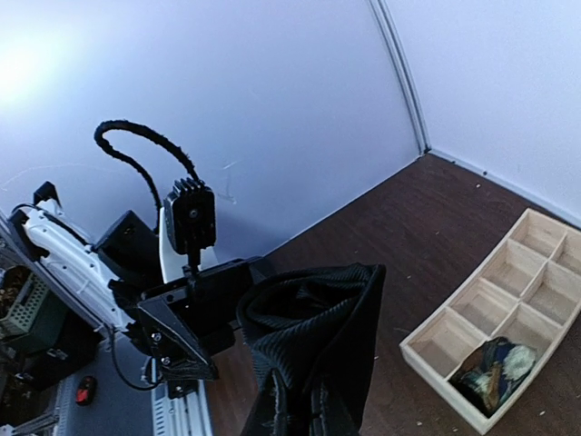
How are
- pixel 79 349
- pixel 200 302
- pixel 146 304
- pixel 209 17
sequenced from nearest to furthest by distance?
1. pixel 146 304
2. pixel 200 302
3. pixel 209 17
4. pixel 79 349

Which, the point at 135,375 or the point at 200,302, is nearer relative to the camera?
the point at 200,302

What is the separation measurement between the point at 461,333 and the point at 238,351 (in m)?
0.38

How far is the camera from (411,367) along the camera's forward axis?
14.59 inches

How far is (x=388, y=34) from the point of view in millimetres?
627

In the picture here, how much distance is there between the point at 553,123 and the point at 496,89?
13.2 cm

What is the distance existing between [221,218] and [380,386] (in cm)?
49.0

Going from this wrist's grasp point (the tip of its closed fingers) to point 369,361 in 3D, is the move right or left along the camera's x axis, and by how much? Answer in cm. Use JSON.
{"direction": "right", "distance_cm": 2.4}

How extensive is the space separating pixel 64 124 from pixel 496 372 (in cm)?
79.8

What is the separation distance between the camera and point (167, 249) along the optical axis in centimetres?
23.7

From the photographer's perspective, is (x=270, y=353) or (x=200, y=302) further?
(x=200, y=302)

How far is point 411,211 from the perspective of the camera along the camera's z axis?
2.006ft

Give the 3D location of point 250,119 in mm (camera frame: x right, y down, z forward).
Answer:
(-95, -203, 625)

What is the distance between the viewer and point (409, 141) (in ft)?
2.57

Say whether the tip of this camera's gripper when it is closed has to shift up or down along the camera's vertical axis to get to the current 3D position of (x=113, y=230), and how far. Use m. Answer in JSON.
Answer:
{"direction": "up", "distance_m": 0.041}

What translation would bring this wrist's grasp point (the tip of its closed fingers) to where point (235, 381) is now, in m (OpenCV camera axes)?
(-0.103, 0.229, 0.377)

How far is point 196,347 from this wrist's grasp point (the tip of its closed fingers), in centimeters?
9.5

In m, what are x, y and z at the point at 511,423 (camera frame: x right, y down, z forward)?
(0.258, 0.247, 0.245)

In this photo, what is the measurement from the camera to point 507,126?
480 mm

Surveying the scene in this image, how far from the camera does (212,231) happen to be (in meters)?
0.23

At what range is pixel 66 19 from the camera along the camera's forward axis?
1.306 ft

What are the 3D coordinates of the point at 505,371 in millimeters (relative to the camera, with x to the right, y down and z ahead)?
(220, 163, 242)

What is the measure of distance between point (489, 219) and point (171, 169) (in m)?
0.64

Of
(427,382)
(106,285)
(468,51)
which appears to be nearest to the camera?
(106,285)

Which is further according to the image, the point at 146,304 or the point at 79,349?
the point at 79,349

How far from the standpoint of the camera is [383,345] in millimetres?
418

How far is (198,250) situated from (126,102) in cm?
46.3
